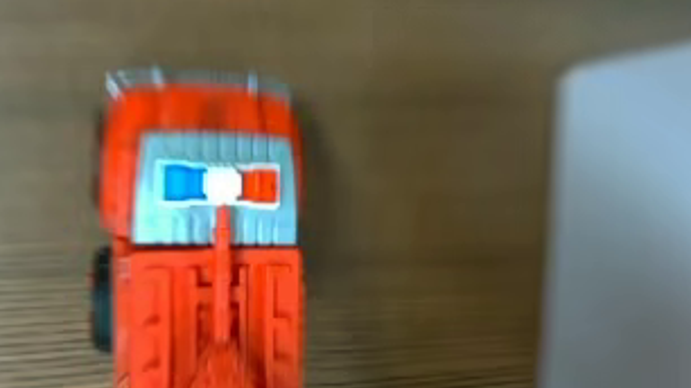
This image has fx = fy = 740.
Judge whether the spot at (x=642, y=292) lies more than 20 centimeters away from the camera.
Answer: Yes
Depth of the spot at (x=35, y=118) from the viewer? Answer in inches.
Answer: 9.3
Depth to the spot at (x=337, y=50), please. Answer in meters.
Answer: 0.266
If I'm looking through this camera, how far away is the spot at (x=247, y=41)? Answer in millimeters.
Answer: 257
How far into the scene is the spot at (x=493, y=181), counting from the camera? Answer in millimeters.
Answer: 286
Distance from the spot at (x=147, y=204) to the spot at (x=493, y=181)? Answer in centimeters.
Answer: 14.9
